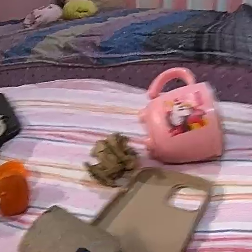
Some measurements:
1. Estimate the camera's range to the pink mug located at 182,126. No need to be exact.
It's roughly 252 millimeters from the lens.
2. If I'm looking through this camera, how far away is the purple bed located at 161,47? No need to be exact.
Estimated at 861 millimeters.
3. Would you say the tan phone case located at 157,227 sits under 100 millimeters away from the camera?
no
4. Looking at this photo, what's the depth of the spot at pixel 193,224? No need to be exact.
197 millimeters from the camera.
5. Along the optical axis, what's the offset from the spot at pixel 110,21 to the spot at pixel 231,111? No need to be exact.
Something like -1013 millimeters.
